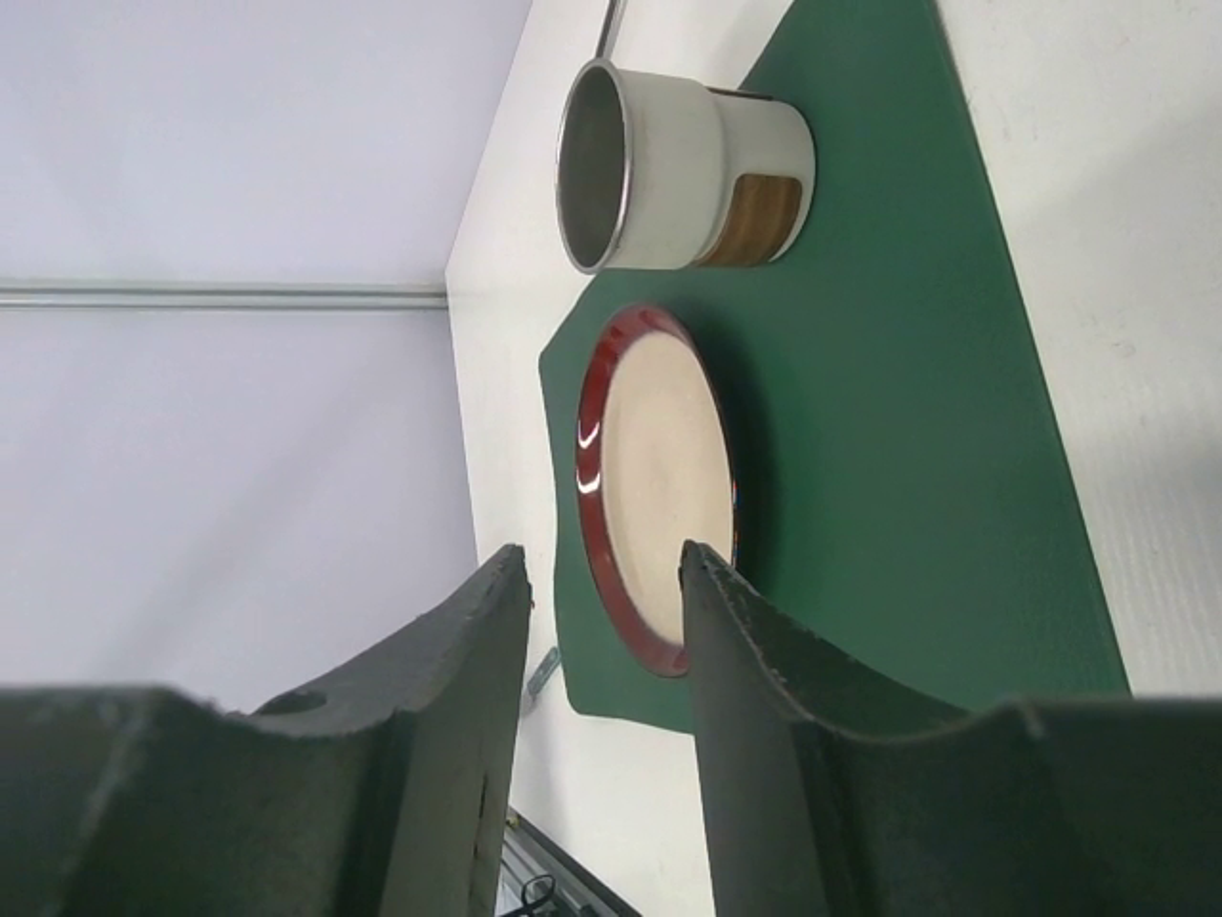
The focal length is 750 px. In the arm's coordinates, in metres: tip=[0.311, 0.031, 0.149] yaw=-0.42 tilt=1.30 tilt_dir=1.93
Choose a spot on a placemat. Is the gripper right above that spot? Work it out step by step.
Placemat: at (909, 524)
Going straight down, the gripper lands at: (1076, 508)
Offset right in the image ≈ -0.060 m
Offset up in the image ≈ -0.016 m
Image right, in the arm's axes = (cos(yaw), sin(yaw)) = (cos(-0.42), sin(-0.42)) = (0.913, -0.408)
Image up, in the arm's axes = (-sin(yaw), cos(yaw)) = (0.408, 0.913)
Move = offset right × image right + offset up × image up = -0.060 × (0.913, -0.408) + (-0.016) × (0.408, 0.913) = (-0.061, 0.010) m
Target = tip + move = (0.311, 0.031) + (-0.061, 0.010) = (0.250, 0.041) m
Distance to move = √((-0.061)² + 0.010²) = 0.062 m
Lined up (within 0.02 m)? 0.062 ≥ 0.02, so no
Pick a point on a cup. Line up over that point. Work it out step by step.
Cup: at (680, 172)
Going straight down, the gripper lands at: (1076, 508)
Offset right in the image ≈ -0.105 m
Offset up in the image ≈ 0.106 m
Image right, in the arm's axes = (cos(yaw), sin(yaw)) = (cos(-0.42), sin(-0.42)) = (0.913, -0.408)
Image up, in the arm's axes = (-sin(yaw), cos(yaw)) = (0.408, 0.913)
Move = offset right × image right + offset up × image up = -0.105 × (0.913, -0.408) + 0.106 × (0.408, 0.913) = (-0.053, 0.140) m
Target = tip + move = (0.311, 0.031) + (-0.053, 0.140) = (0.258, 0.171) m
Distance to move = √((-0.053)² + 0.140²) = 0.150 m
Lined up before moving (within 0.02 m)? 0.150 ≥ 0.02, so no
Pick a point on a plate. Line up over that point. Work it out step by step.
Plate: at (655, 482)
Going straight down, the gripper lands at: (1076, 508)
Offset right in the image ≈ -0.241 m
Offset up in the image ≈ -0.024 m (measured in the arm's xy plane; from this camera angle, the point appears above the landing spot)
Image right, in the arm's axes = (cos(yaw), sin(yaw)) = (cos(-0.42), sin(-0.42)) = (0.913, -0.408)
Image up, in the arm's axes = (-sin(yaw), cos(yaw)) = (0.408, 0.913)
Move = offset right × image right + offset up × image up = -0.241 × (0.913, -0.408) + (-0.024) × (0.408, 0.913) = (-0.230, 0.076) m
Target = tip + move = (0.311, 0.031) + (-0.230, 0.076) = (0.081, 0.107) m
Distance to move = √((-0.230)² + 0.076²) = 0.242 m
Lined up before moving (within 0.02 m)? 0.242 ≥ 0.02, so no
